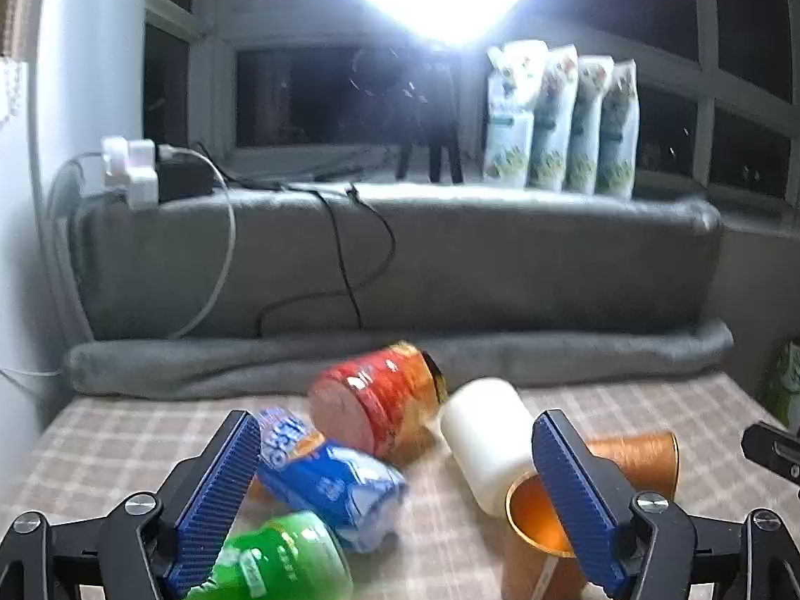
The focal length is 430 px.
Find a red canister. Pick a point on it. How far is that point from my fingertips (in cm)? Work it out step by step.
Where the fingertips would meet: pixel (395, 413), depth ≈ 13.1 cm
Red canister: pixel (375, 403), depth ≈ 31.7 cm
Ahead = object depth - fingertip depth = 31.7 - 13.1 = 18.6 cm
Right of the fingertips ≈ -1.5 cm
Down from the fingertips ≈ 4.1 cm
Total distance = √(ahead² + right² + down²) = √(18.6² + (-1.5)² + 4.1²) = 19.1 cm
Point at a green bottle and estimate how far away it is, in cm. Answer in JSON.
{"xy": [282, 571], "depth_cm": 19.0}
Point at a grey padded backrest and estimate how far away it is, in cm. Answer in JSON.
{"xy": [484, 260], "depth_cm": 45.2}
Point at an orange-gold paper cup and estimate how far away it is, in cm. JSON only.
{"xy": [544, 581], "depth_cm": 18.5}
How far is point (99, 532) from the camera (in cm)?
6.1
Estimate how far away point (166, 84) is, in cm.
84.1
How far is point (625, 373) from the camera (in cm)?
46.1
